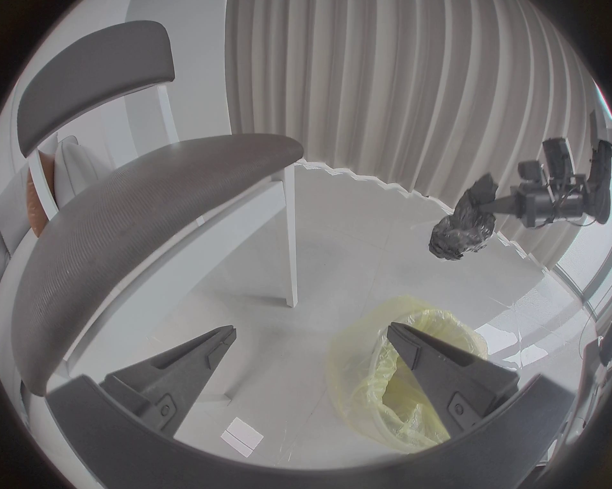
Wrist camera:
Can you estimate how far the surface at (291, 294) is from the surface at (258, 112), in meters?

About 1.693 m.

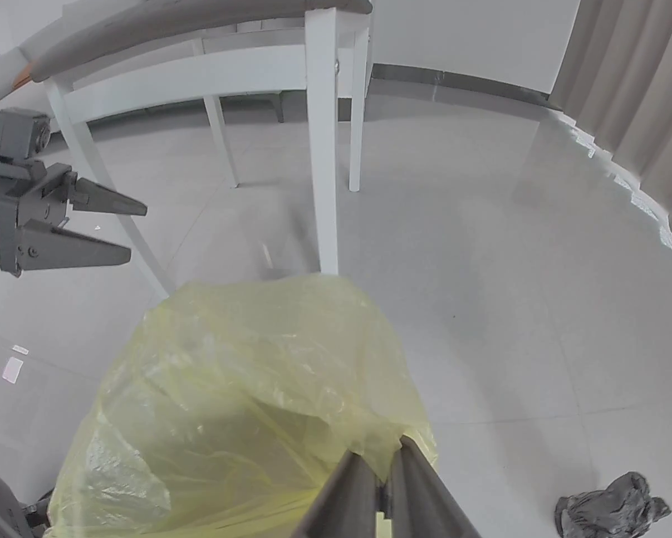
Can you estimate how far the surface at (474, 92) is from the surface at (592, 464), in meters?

About 1.906 m.

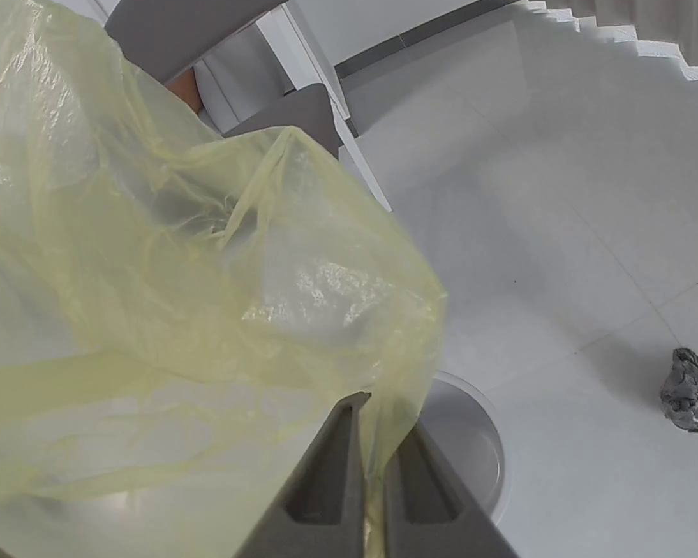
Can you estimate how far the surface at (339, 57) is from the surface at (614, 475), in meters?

About 2.040 m.

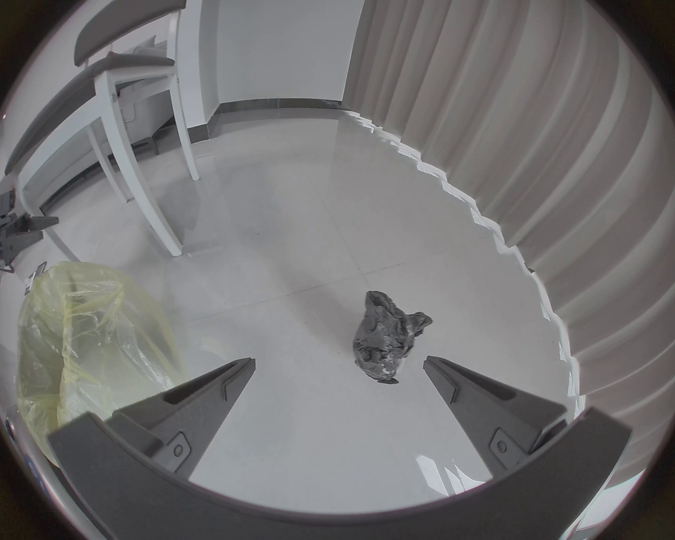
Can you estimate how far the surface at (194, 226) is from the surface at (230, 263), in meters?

About 0.196 m.

